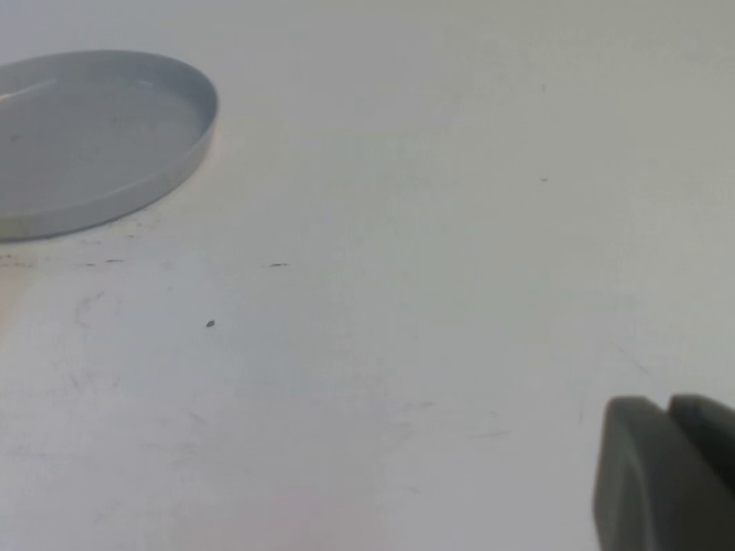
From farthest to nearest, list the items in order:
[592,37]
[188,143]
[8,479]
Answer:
[592,37] → [188,143] → [8,479]

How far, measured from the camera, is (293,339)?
1.053ft

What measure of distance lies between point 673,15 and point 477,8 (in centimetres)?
12.6

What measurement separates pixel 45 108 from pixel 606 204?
0.306 meters

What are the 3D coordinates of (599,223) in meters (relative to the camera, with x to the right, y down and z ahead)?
(0.105, -0.023, 0.377)

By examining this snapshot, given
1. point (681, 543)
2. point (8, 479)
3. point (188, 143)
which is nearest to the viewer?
point (681, 543)

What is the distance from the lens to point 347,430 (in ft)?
0.939

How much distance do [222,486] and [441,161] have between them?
21.5 centimetres

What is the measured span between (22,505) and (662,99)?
0.379 m

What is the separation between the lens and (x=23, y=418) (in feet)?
0.952

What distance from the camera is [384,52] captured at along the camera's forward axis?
0.514 metres

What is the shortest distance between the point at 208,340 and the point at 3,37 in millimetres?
332

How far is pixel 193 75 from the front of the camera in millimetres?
459

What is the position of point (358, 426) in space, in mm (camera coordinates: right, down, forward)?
(-3, 53, 287)

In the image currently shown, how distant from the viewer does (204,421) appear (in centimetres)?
28.9

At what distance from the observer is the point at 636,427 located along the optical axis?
0.104 metres

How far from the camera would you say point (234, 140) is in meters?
0.436

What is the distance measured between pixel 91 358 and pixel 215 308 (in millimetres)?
52

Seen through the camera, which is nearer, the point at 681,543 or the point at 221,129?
the point at 681,543

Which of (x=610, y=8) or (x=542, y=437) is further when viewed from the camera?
(x=610, y=8)

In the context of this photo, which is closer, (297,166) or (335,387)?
(335,387)

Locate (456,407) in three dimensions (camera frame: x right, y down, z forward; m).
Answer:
(0.032, 0.048, 0.295)

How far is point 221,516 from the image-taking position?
0.260 meters
